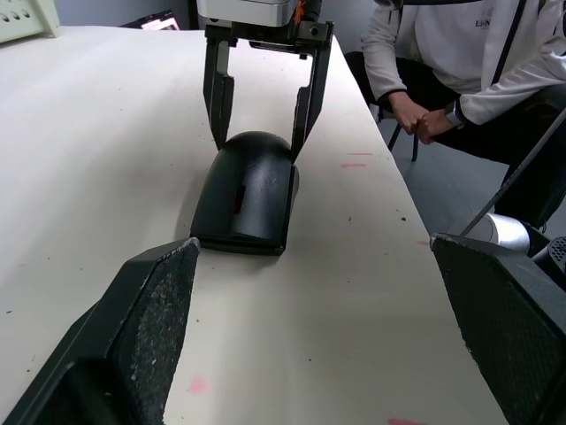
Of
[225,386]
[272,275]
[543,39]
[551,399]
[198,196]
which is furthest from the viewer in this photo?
[543,39]

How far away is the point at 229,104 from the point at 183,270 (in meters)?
0.18

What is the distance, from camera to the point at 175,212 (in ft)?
0.78

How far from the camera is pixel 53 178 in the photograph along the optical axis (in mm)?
267

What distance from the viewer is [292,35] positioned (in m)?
0.20

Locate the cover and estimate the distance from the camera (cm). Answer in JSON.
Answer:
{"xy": [248, 190], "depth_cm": 21.4}

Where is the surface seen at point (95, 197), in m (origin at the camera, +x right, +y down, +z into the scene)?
(-0.135, -0.010, 0.248)

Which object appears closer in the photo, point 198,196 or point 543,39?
point 198,196

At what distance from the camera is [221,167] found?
9.12 inches

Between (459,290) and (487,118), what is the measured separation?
0.95 m

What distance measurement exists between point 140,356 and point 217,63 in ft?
0.66

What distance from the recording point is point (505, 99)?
849 mm

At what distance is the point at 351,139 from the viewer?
32.7 cm

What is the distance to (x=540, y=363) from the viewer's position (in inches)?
2.41

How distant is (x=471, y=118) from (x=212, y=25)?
2.808ft

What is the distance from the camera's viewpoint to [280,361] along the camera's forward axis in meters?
0.15

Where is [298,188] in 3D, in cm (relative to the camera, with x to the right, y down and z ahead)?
(1.1, -1.8, 26.1)

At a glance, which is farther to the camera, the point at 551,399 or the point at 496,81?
the point at 496,81
